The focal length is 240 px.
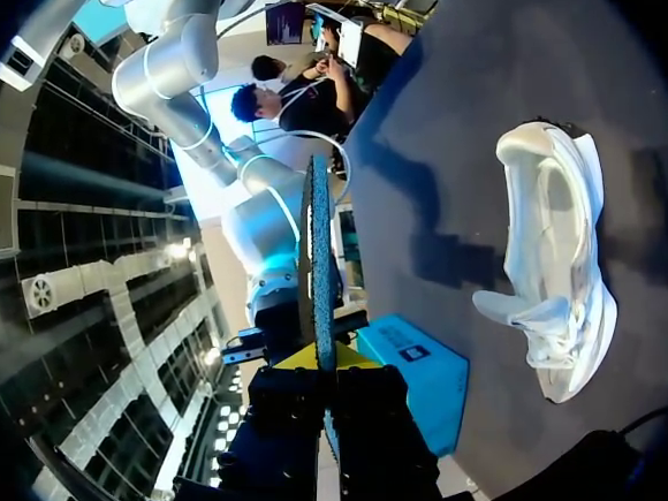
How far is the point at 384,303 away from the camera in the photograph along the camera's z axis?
0.827 m

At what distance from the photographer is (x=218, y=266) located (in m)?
2.277

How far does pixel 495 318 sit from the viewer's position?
132 mm

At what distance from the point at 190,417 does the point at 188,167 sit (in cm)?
578.1

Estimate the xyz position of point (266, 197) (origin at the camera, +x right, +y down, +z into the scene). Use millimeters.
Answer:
(-101, -79, 350)

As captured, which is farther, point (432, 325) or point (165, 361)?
point (165, 361)

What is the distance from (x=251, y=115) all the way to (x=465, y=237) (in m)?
1.232

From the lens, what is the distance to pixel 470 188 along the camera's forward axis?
13.23 inches

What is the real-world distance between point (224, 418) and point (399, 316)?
6.505 metres

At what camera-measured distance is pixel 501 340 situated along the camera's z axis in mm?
300

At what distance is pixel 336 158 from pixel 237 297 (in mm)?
1753

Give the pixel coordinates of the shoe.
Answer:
(549,267)

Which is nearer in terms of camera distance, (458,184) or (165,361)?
(458,184)

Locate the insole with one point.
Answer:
(319,255)

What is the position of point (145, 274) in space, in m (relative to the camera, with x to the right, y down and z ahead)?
(-4.049, 0.528, 4.085)

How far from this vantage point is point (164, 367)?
12.697 feet

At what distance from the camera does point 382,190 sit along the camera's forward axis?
2.224 feet

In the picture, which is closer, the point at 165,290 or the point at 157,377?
the point at 157,377

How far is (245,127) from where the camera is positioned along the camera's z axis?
5.000 feet
